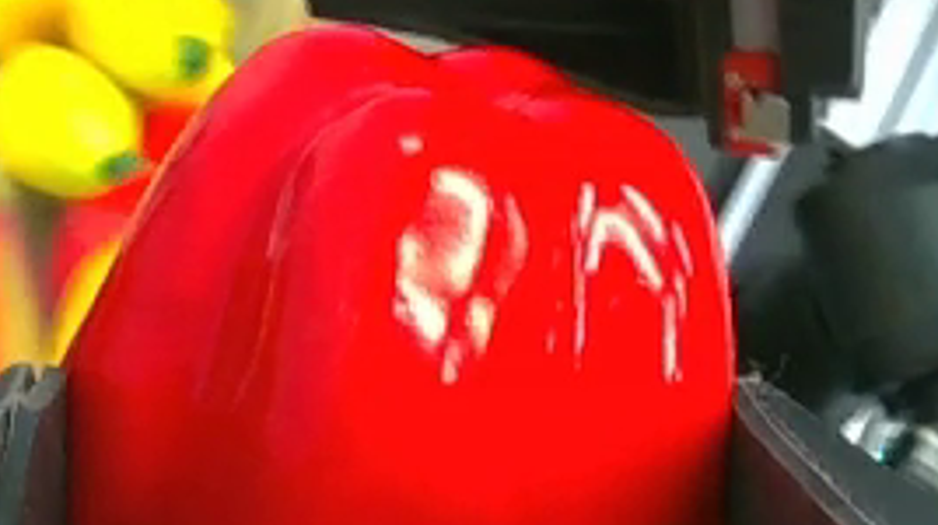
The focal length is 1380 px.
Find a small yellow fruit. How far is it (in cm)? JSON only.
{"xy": [61, 127], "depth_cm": 32.5}
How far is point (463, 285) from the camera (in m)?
0.118
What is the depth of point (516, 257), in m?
0.120
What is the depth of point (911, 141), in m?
0.416
